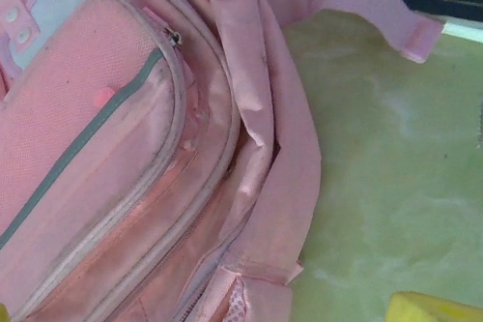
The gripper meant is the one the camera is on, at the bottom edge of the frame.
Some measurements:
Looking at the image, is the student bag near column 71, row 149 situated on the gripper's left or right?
left
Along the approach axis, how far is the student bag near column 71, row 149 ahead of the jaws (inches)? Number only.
5.6
